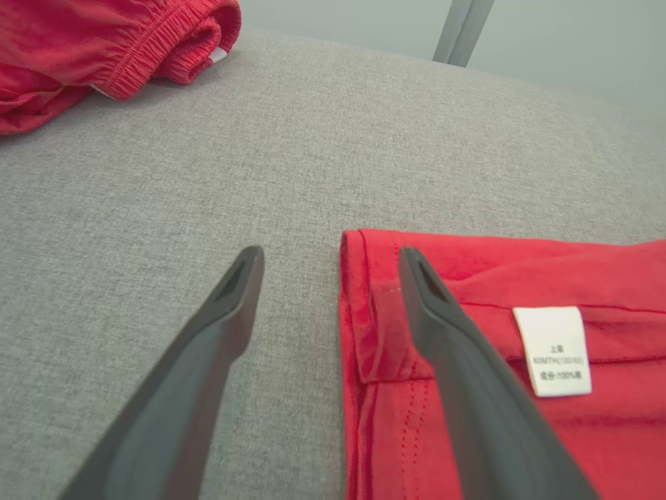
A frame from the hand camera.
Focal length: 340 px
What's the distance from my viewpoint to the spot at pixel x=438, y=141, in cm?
Roughly 23.8 cm.
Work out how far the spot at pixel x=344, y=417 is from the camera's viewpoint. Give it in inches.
Roughly 4.8 in.
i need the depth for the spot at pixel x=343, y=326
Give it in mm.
Roughly 138 mm.
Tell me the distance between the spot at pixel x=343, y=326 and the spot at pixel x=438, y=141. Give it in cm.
Roughly 16.2 cm.
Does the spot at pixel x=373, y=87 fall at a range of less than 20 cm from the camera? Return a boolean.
False
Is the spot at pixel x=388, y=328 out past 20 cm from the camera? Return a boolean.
False
